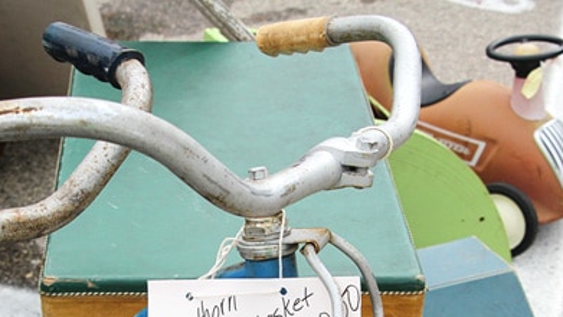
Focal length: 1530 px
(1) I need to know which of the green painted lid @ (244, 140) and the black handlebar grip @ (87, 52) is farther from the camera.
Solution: Probably the green painted lid.
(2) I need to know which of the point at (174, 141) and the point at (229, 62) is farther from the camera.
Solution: Probably the point at (229, 62).
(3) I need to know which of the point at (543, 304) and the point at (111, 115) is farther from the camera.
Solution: Probably the point at (543, 304).
